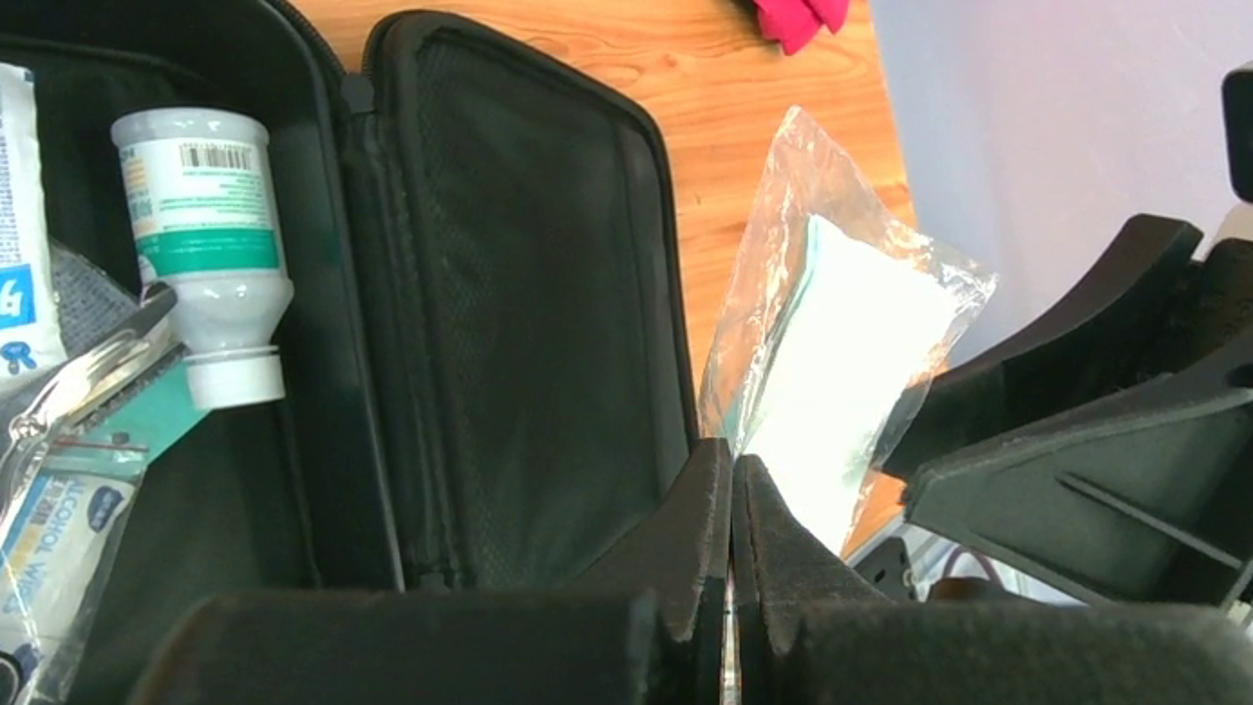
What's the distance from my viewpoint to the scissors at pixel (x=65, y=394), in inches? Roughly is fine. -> Close to 9 inches.
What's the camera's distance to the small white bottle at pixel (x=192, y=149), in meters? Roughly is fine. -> It's roughly 0.25 meters from the lens.
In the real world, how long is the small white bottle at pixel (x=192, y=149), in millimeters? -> It measures roughly 100 millimeters.
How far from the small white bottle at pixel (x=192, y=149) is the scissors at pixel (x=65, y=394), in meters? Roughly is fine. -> Around 0.09 meters, point to point.
